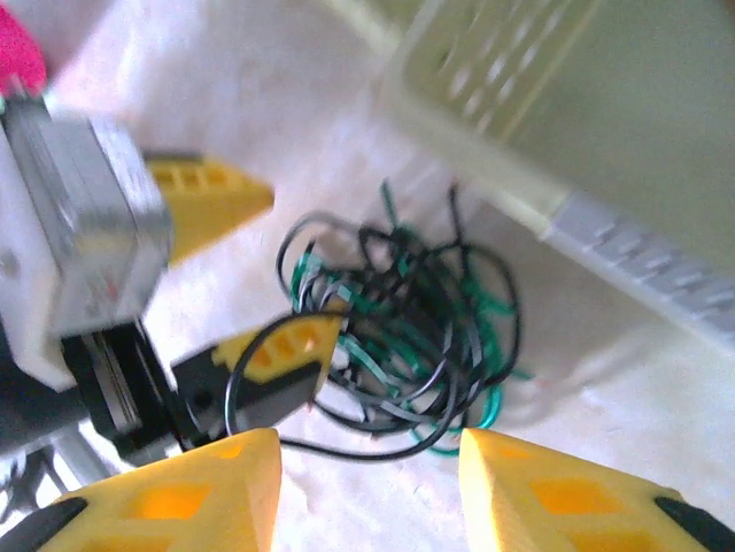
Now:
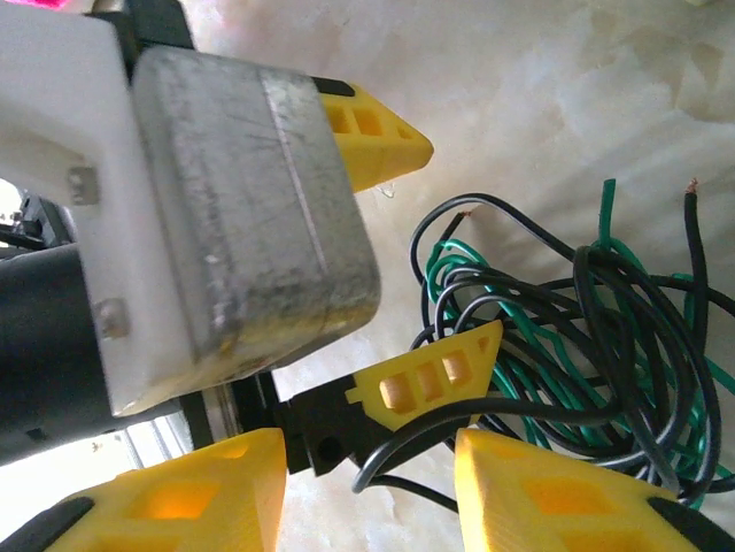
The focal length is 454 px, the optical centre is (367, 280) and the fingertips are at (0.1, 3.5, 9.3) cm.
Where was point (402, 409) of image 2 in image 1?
[260, 366]
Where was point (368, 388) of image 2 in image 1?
[228, 354]
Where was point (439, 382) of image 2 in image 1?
[287, 345]
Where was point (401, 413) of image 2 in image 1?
[260, 368]
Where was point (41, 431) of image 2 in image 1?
out of view
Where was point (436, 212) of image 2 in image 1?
[291, 234]
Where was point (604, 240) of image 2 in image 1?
[396, 222]
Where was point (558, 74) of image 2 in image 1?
[358, 128]
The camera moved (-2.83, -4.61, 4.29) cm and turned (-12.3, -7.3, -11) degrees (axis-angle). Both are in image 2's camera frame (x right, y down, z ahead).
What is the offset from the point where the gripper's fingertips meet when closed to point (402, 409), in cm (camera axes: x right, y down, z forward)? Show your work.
Same point in image 1: (260, 366)
Lens distortion: small
Corrected for the turn = (260, 366) rotated by (12.3, 7.3, 11) degrees = (316, 251)
Parallax in y = 251 - 409 = -158 px
Pixels from centre = 251 - 280 = -29 px
Depth = (focal length × move down - pixels from centre × move ahead) / parallax = (454 × (-4.61) - (-29) × 4.29) / (-158) = (-2092.94 - (-124.41)) / (-158) = -1968.53 / (-158) = 12.5 cm
Right of the camera = (x - centre x) × depth / focal length = (402 - 367) × 12.5 / 454 = 1.0 cm
Down from the camera = (y - centre y) × depth / focal length = (409 - 280) × 12.5 / 454 = 3.6 cm
Offset = (right, down, depth) - fingertips = (1.0, 3.6, 12.5) - (0.1, 3.5, 9.3) = (0.9, 0.1, 3.2) cm
Would closing now pinch that exact spot? no
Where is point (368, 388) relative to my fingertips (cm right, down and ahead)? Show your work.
Same point in image 1: (228, 354)
Lens distortion: small
Corrected for the turn = (228, 354) rotated by (12.3, 7.3, 11) degrees = (288, 234)
Parallax in y = 234 - 388 = -154 px
Pixels from centre = 234 - 280 = -46 px
Depth = (focal length × move down - pixels from centre × move ahead) / parallax = (454 × (-4.61) - (-46) × 4.29) / (-154) = (-2092.94 - (-197.34)) / (-154) = -1895.6 / (-154) = 12.3 cm
Right of the camera = (x - centre x) × depth / focal length = (368 - 367) × 12.3 / 454 = 0.0 cm
Down from the camera = (y - centre y) × depth / focal length = (388 - 280) × 12.3 / 454 = 2.9 cm
Offset = (right, down, depth) - fingertips = (0.0, 2.9, 12.3) - (0.1, 3.5, 9.3) = (-0.1, -0.6, 3.0) cm
Would closing now pinch that exact spot? no
